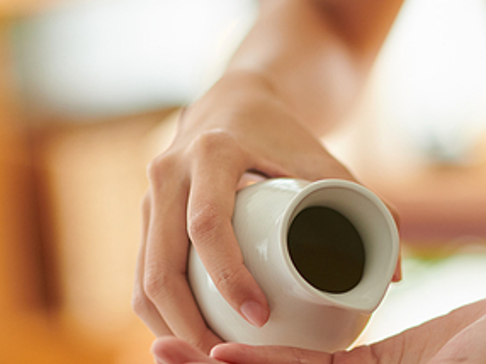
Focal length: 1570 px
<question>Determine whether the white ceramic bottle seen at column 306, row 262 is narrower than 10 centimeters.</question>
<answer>Yes.</answer>
